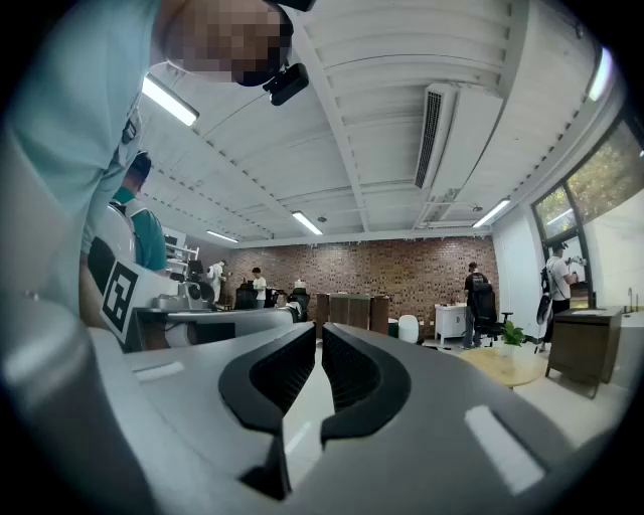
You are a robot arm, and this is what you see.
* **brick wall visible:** yes
